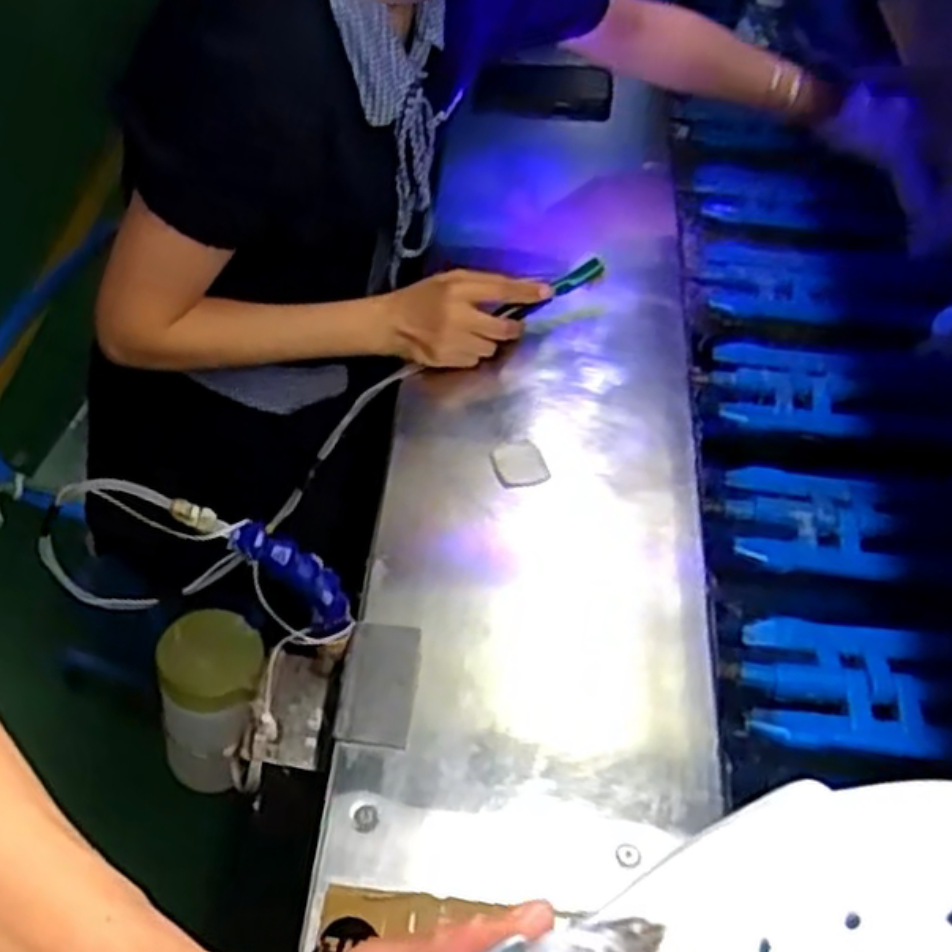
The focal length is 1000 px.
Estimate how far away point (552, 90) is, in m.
1.105
